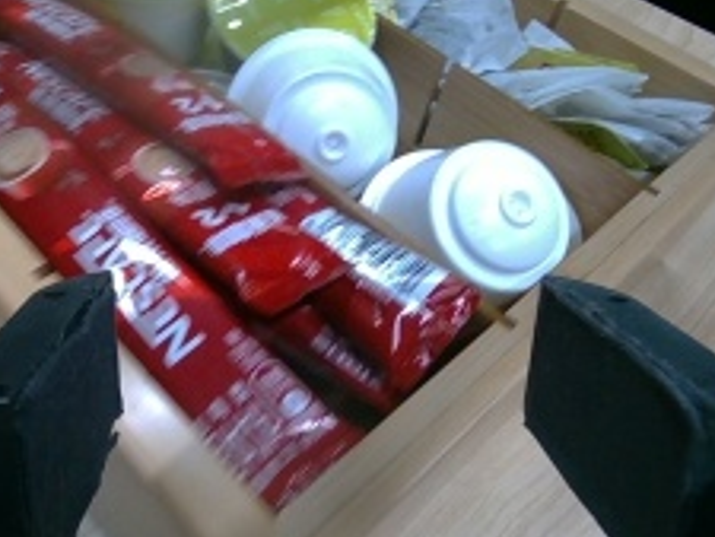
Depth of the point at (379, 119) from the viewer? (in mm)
around 187 mm
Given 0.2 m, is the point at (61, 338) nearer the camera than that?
yes
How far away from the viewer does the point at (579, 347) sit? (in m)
around 0.090 m
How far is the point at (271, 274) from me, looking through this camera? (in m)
around 0.141 m
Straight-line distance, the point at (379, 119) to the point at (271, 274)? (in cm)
around 6.6 cm
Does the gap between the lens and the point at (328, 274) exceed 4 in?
yes
